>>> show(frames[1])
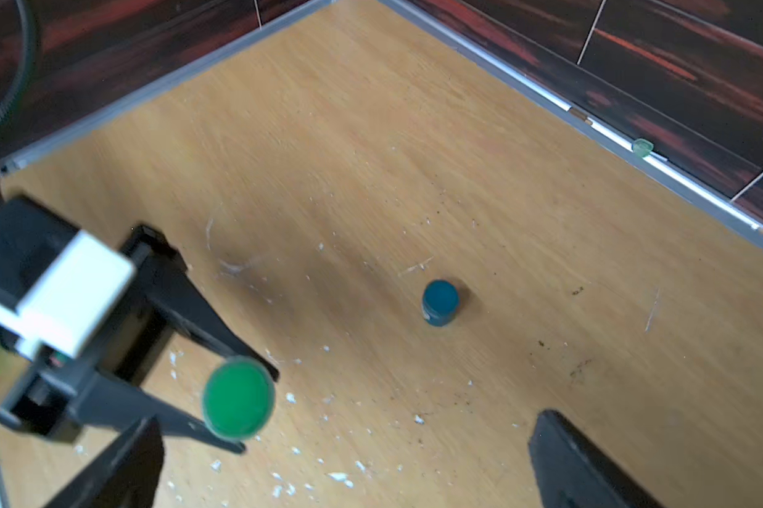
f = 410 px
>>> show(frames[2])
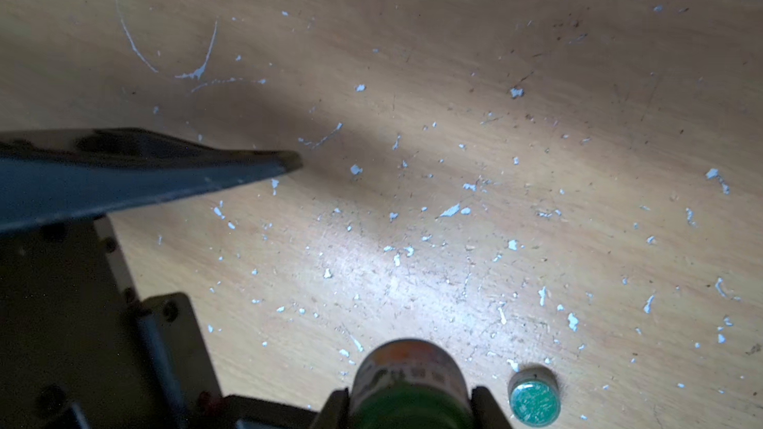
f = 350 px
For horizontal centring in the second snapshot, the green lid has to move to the left.
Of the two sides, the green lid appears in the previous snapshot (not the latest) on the left.
